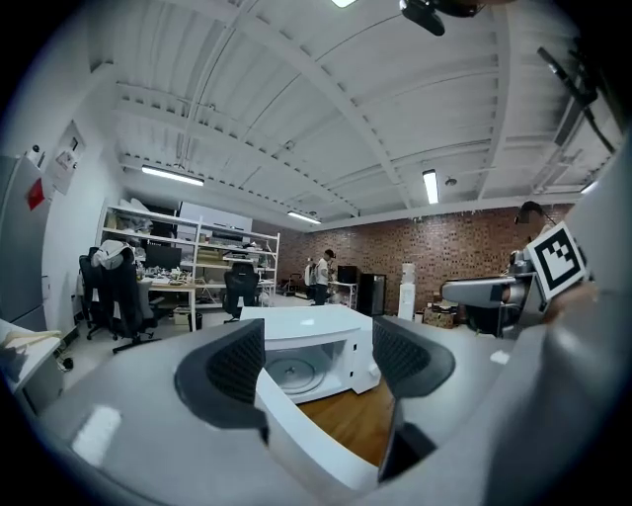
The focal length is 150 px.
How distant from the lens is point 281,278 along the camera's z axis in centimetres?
581.5

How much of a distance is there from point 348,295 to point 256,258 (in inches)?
115.51

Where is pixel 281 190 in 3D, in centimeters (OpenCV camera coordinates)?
(-89.0, -151.1, 361.6)

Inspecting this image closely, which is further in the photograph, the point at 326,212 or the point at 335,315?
the point at 326,212

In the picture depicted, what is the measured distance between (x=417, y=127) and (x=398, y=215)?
2791 mm

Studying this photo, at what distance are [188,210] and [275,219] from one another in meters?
2.751

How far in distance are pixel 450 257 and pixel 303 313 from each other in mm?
4398

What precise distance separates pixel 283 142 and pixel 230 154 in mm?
1087

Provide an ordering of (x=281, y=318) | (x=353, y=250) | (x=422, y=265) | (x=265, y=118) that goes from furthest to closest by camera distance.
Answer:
(x=353, y=250)
(x=422, y=265)
(x=265, y=118)
(x=281, y=318)

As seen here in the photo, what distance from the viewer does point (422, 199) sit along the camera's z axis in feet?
11.643

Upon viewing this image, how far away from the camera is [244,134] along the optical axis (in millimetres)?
1917

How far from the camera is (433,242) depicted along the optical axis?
348.3 cm

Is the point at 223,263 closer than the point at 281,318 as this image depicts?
No

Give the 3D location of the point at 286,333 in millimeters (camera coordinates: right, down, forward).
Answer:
(-82, 231, 371)

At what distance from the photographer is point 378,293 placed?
4.004m

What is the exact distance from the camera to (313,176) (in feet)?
10.074

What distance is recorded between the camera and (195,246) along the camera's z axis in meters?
2.684

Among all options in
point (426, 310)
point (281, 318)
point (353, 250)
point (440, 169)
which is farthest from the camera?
point (353, 250)

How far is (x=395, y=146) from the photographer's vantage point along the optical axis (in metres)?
2.058

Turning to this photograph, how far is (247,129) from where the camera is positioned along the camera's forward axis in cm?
183.3

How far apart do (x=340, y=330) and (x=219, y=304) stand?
3.657 meters

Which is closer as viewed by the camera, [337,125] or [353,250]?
[337,125]

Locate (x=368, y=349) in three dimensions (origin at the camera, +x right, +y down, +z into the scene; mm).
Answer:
(175, 337, 432)
